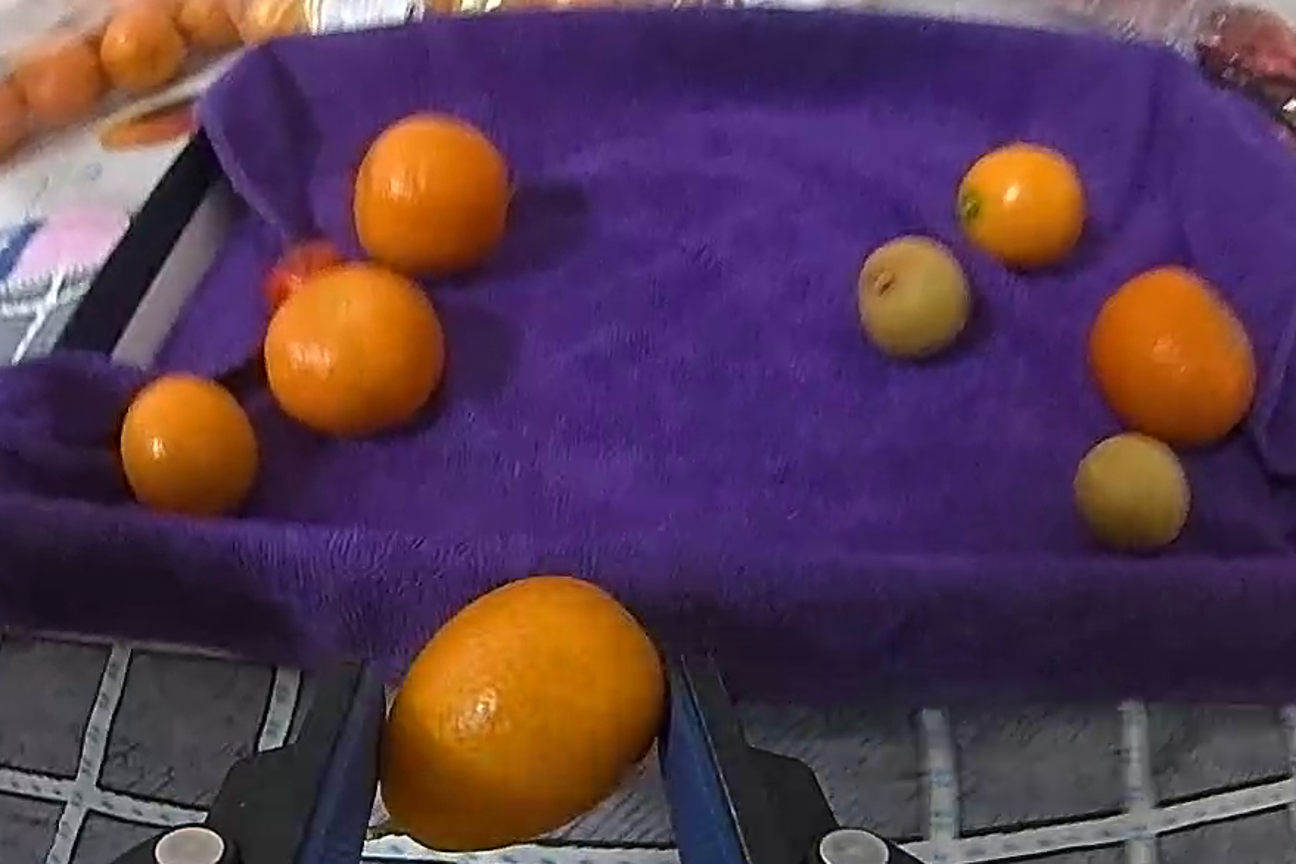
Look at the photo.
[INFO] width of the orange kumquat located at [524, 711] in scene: 3.9 centimetres.
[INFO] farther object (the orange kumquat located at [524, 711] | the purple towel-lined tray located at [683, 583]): The purple towel-lined tray.
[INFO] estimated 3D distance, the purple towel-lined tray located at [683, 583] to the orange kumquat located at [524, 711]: 5.2 centimetres.
